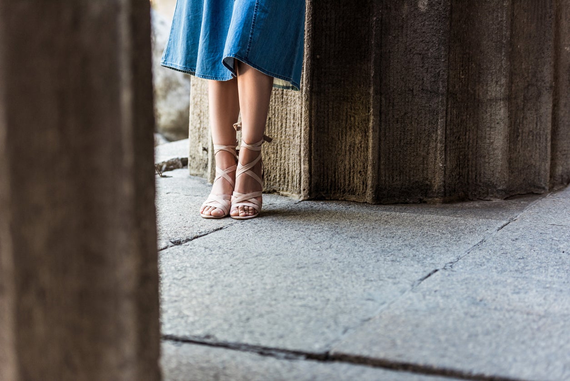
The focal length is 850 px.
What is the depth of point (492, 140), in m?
2.687
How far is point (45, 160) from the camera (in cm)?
130.4
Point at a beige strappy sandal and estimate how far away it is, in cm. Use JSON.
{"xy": [250, 172], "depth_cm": 247.4}
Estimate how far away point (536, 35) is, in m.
2.732
